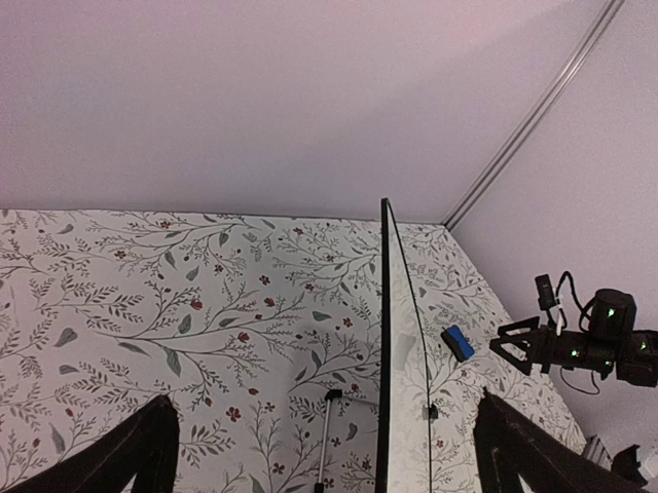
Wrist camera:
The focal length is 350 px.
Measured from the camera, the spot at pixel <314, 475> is 33.5 centimetres away.
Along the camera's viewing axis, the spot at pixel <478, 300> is 75.6 centimetres out.
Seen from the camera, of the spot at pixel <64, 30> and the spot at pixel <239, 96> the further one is the spot at pixel <239, 96>.
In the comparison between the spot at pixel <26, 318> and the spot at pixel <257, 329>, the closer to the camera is the spot at pixel <26, 318>.
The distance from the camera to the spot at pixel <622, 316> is 36.4 centimetres.
